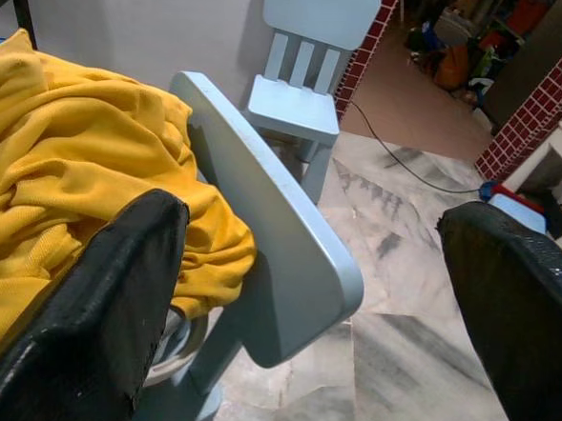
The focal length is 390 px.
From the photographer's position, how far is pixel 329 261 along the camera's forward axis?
341mm

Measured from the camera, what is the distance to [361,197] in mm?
1411

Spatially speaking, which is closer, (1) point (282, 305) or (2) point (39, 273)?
(2) point (39, 273)

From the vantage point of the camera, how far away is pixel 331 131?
3.788ft

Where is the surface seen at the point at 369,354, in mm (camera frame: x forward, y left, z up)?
(1008, -228, -371)

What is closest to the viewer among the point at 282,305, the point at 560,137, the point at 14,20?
the point at 282,305

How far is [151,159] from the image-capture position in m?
0.337

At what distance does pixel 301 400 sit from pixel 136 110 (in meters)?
0.782

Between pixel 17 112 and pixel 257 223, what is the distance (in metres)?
0.225

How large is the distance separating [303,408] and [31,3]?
136.4 cm

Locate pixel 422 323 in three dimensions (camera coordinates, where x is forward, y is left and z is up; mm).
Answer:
(1116, -403, -323)

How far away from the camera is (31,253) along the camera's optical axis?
0.226 m

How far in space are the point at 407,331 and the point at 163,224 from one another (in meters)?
1.120

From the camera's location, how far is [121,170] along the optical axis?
318mm

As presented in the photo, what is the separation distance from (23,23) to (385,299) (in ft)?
4.346

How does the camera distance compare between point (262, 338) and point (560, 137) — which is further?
point (560, 137)

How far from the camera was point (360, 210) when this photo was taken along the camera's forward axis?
4.470 ft

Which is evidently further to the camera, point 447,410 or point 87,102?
point 447,410

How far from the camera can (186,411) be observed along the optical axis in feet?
1.798

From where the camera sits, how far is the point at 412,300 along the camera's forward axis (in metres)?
1.159

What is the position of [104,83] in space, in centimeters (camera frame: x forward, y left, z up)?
(30.5, 13.9, 10.0)

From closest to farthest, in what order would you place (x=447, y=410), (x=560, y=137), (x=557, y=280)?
(x=557, y=280) → (x=447, y=410) → (x=560, y=137)

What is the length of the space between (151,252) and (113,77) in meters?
0.319
